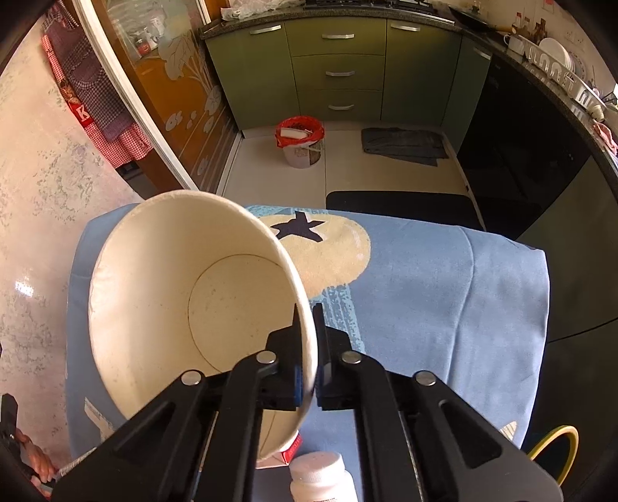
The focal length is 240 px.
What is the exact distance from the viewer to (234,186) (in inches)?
47.93

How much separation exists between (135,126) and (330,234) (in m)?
0.857

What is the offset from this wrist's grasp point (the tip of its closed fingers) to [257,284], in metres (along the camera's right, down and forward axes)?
(-0.032, -0.017, 0.017)

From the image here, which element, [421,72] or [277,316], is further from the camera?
[421,72]

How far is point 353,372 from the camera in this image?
0.069 meters

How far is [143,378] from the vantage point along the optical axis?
107 millimetres

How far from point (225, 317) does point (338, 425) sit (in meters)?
0.125

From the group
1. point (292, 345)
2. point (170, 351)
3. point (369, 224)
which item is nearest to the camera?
point (292, 345)

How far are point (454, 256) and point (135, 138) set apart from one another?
97.6cm

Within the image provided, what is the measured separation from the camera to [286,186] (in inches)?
46.18

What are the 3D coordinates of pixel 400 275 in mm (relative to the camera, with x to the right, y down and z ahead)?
(77, 18, 182)

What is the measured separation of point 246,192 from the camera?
1.192 meters

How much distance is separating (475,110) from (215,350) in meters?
1.277

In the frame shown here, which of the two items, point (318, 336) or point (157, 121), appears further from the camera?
point (157, 121)

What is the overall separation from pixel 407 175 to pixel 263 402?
1.258 m

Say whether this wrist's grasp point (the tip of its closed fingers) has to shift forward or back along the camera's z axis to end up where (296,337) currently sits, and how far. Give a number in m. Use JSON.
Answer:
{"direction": "back", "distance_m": 0.039}

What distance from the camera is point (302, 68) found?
913mm

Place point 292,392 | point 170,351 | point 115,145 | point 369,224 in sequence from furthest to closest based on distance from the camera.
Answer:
1. point 115,145
2. point 369,224
3. point 170,351
4. point 292,392

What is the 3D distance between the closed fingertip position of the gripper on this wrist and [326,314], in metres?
0.061

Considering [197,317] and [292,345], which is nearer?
[292,345]

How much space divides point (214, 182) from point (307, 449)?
3.855 feet

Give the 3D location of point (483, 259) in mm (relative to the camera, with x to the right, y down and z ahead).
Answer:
(161, 6, 172)

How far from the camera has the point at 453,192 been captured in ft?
3.386

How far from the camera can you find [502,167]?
67.7cm

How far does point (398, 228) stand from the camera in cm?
19.7

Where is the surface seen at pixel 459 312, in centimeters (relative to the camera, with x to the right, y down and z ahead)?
(13.3, 5.2, 17.1)

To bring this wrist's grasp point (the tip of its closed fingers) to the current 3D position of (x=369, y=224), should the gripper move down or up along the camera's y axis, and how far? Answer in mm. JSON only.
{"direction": "up", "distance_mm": 61}
